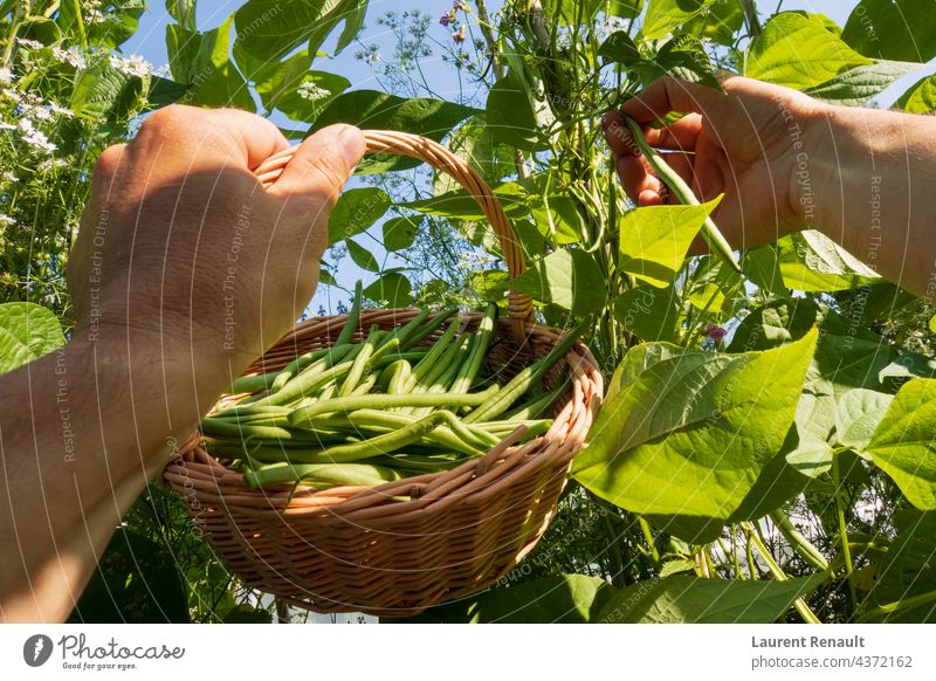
The large green leaf seen at (693, 430) is at a depth of 24 inches.
The green bean seen at (387, 403) is at a depth of 27 inches.
The wicker basket is at a depth of 23 inches.
The pile of green beans is at a depth of 27 inches.
The spot at (68, 502) is at a depth of 21 inches.
The spot at (126, 159) is at a depth of 23 inches.
Relative to the camera, the spot at (95, 476) sits at a depth of 21 inches.
